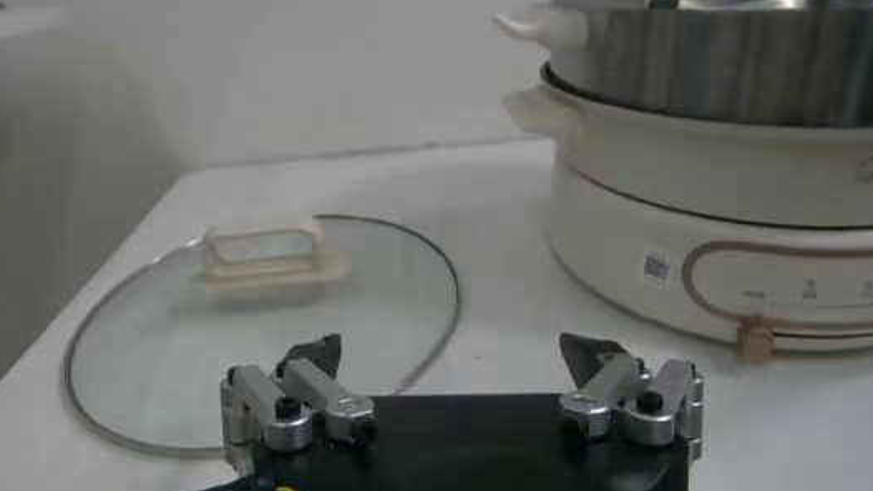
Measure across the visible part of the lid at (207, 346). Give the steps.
True span ≈ 28.2 cm
Opposite edges: (68, 394), (448, 264)
Span in the image = √((448 - 68)² + (394 - 264)²) = 402 px
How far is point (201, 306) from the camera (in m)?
0.427
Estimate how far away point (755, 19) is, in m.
0.252
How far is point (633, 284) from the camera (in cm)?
35.4
